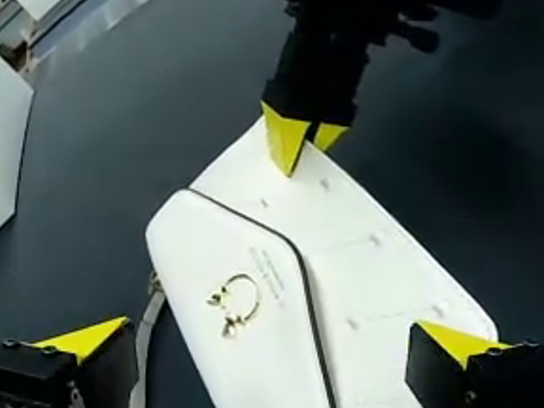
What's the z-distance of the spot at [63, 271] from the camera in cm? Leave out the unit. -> 37.1
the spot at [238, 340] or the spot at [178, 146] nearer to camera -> spot at [238, 340]
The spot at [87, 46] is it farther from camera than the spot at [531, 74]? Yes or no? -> yes
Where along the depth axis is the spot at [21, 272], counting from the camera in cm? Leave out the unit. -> 40.5
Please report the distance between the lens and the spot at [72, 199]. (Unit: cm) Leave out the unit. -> 43.1
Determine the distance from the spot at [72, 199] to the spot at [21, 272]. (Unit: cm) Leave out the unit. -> 11.2
